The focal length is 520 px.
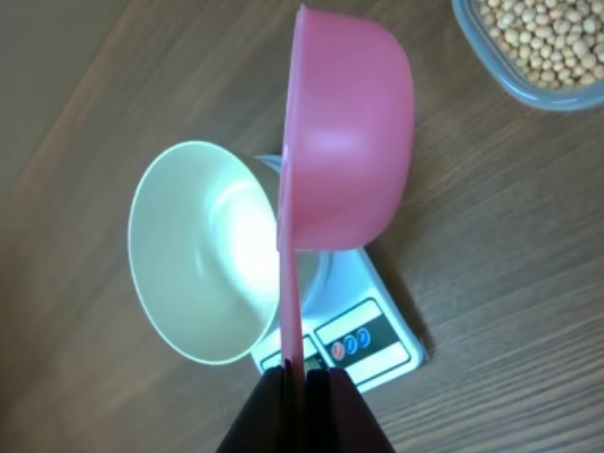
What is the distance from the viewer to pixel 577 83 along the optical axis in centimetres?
25.8

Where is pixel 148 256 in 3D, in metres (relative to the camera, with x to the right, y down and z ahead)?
(-0.130, 0.025, 0.441)

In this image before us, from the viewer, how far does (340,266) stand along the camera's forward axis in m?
0.405

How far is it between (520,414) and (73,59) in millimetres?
602

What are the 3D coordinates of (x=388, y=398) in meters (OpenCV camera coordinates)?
(0.069, 0.137, 0.418)

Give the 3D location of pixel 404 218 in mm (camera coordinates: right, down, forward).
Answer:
(78, -6, 393)

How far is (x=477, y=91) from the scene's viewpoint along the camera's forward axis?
0.349 meters

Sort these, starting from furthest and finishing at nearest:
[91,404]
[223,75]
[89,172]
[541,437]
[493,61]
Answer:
[91,404], [89,172], [223,75], [541,437], [493,61]

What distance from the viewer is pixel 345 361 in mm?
419

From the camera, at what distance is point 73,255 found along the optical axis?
70.1 centimetres

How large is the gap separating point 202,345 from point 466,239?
0.218m

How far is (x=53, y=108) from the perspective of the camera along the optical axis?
680 mm

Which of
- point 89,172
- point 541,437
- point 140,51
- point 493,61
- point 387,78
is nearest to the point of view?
point 387,78

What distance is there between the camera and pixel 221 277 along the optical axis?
46.1cm

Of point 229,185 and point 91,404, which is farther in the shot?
point 91,404

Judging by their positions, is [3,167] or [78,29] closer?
[78,29]

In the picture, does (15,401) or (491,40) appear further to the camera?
(15,401)

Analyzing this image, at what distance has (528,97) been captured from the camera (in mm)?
264

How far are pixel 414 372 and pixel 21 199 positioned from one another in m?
0.658

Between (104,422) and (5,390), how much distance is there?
0.303 m

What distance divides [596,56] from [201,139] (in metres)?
0.372

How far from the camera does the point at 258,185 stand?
0.343m

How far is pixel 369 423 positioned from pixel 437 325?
33.1 cm
